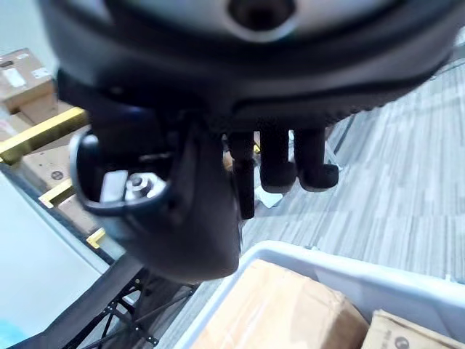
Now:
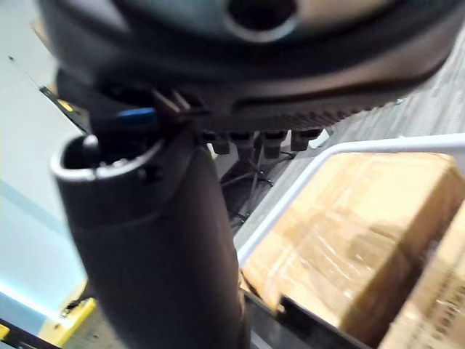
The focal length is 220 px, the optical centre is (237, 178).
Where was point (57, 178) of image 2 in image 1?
moved
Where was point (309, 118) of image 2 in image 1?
on the gripper
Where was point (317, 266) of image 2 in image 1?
out of view
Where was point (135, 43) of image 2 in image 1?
on the gripper
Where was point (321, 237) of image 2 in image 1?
out of view
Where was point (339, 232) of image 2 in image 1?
out of view
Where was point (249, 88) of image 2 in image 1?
on the gripper
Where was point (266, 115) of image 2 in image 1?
on the gripper
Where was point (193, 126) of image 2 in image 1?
on the gripper
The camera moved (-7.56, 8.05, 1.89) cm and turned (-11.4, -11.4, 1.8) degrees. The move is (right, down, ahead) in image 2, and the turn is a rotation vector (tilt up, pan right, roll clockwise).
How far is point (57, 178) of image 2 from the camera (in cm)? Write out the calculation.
In image 1: it moved, so can't triangulate
Depth ≈ 4.6 cm
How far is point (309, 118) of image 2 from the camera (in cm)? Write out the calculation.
In image 1: it moves with the camera, so can't triangulate
Depth ≈ 6.7 cm
